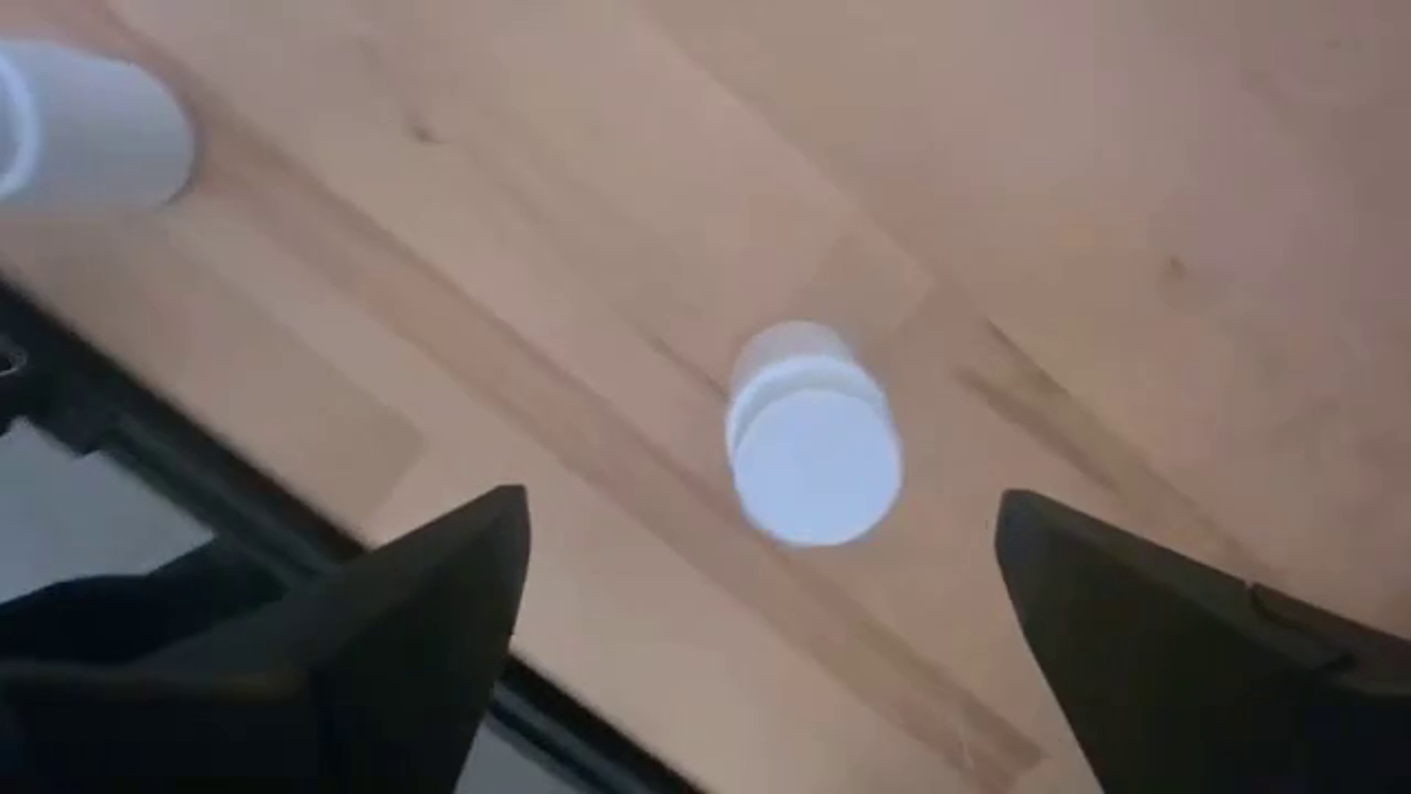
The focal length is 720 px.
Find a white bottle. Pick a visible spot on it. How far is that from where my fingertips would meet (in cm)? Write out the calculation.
Where the fingertips would meet: pixel (774, 516), depth: about 10.9 cm
White bottle: pixel (95, 124), depth: about 17.8 cm
Forward = object depth - fingertip depth = 17.8 - 10.9 = 6.9 cm
Right of the fingertips: about -16.3 cm
Down from the fingertips: about -8.6 cm
Total distance = sqrt(forward^2 + right^2 + down^2) = sqrt(6.9^2 + (-16.3)^2 + (-8.6)^2) = 19.7 cm
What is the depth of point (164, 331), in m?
0.242
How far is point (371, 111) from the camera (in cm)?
21.7
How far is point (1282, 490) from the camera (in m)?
0.223
